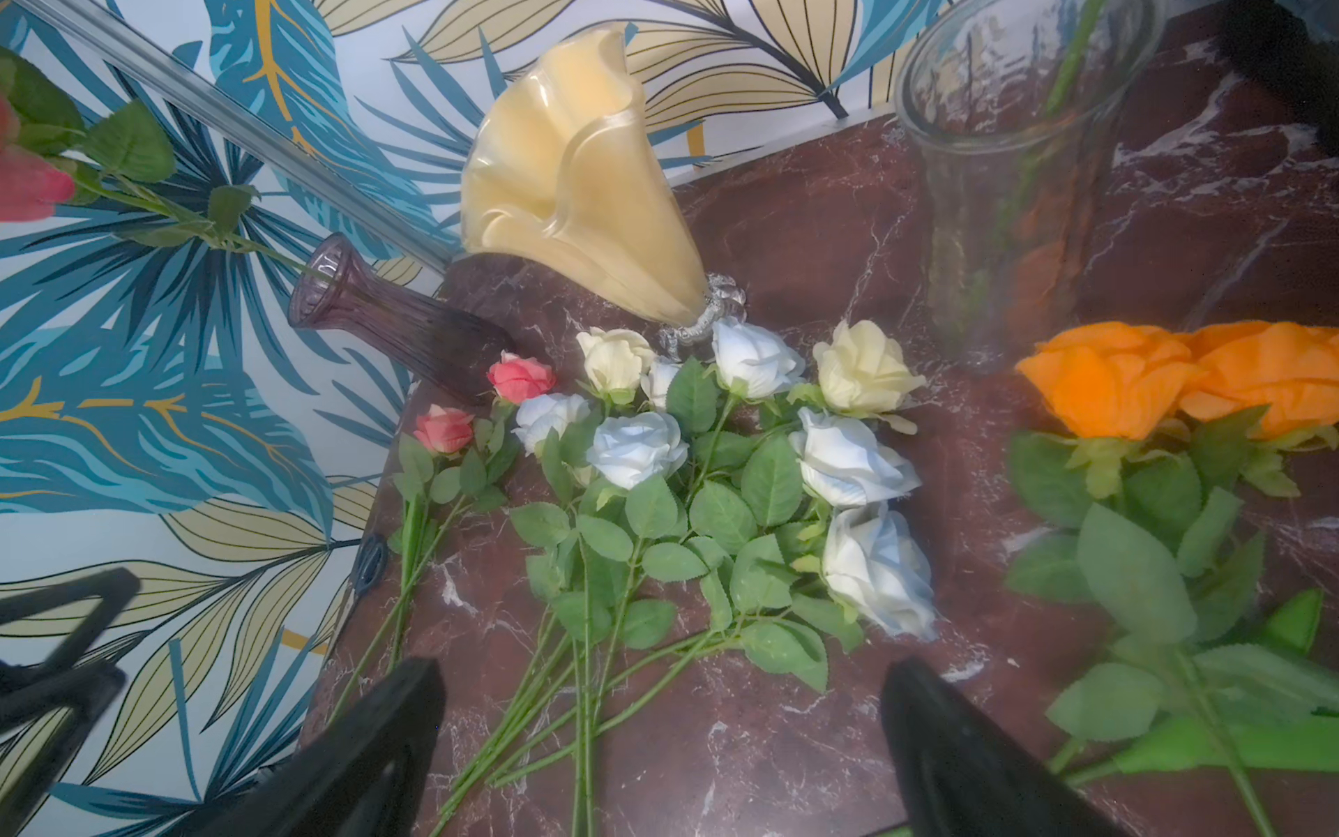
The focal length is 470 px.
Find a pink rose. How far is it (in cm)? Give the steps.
Pixel: (443, 431)
Endpoints: (417, 423), (473, 436)
Apparent size = √((473 - 417)² + (436 - 423)²) = 57 px
True size ≈ 6.8 cm
Depth = focal length × true size / apparent size = 470 × 6.8 / 57 = 56.1 cm
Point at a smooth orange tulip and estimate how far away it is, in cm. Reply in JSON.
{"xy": [1109, 373], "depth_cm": 24.0}
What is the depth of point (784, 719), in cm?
31.8
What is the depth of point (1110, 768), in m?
0.23
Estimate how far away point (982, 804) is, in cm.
6.8
